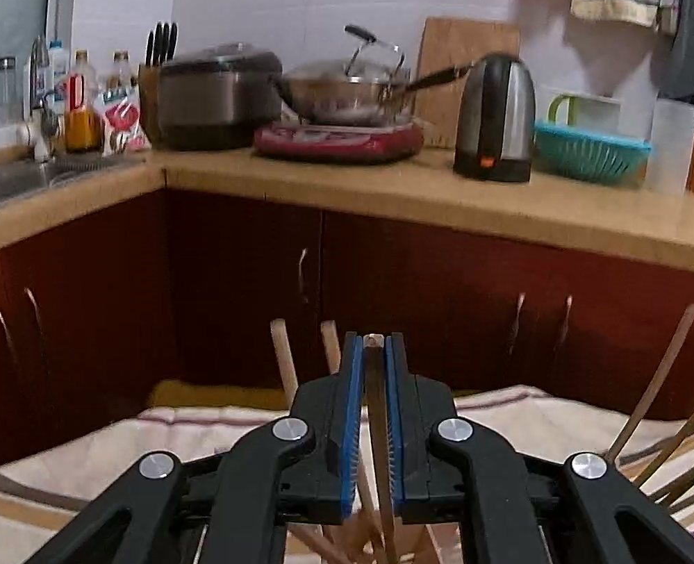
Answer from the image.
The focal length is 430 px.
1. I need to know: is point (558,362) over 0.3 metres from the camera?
yes
